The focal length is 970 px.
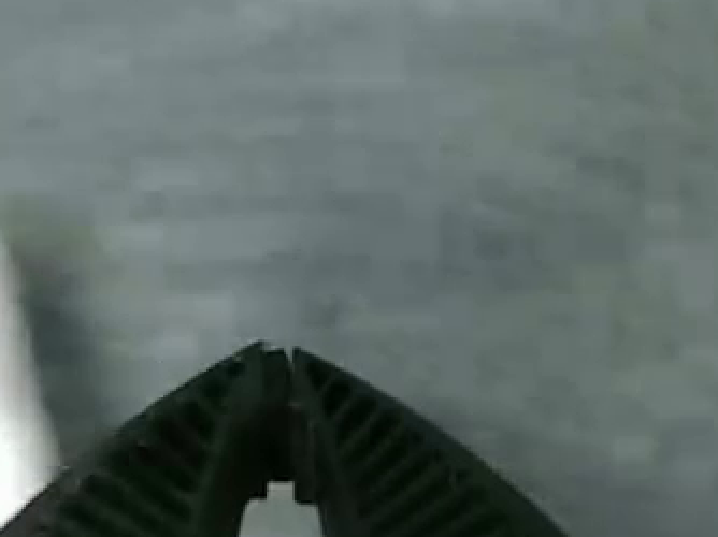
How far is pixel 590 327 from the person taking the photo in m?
0.16

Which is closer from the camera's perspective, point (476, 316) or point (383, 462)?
point (383, 462)

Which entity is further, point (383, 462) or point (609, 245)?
point (609, 245)

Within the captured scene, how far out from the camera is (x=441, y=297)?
0.16 m

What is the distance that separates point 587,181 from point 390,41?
40 millimetres

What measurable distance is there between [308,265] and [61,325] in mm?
39

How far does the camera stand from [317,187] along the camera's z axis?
6.07 inches

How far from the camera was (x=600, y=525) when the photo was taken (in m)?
0.16

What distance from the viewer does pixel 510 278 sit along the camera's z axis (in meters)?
0.16

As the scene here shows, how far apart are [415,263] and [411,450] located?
4.9 centimetres

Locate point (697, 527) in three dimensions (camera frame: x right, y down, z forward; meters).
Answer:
(0.055, 0.042, 0.159)

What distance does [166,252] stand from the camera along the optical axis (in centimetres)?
15.0

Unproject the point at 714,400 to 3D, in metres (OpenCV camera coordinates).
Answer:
(0.058, 0.022, 0.161)

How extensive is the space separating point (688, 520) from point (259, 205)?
0.281 feet

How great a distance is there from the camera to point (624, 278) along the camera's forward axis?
160 mm

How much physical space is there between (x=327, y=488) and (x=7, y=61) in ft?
0.28

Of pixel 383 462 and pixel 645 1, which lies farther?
pixel 645 1

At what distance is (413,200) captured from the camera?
0.512 feet

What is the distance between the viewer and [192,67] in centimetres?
15.2

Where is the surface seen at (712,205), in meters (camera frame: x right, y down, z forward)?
(0.059, -0.011, 0.162)

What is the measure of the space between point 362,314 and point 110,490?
2.33 inches
